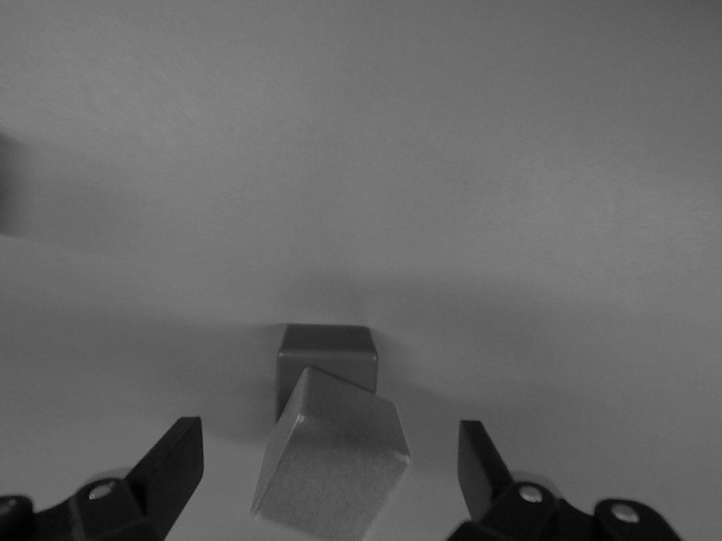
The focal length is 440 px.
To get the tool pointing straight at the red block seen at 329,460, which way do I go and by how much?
0.2 cm left, 1.1 cm down
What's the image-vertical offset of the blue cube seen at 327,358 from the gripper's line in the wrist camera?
1.2 cm up
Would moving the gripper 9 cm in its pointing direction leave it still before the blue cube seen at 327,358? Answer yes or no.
no
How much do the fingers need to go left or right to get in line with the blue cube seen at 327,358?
0.6 cm left
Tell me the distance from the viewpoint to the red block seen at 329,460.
16.4 cm
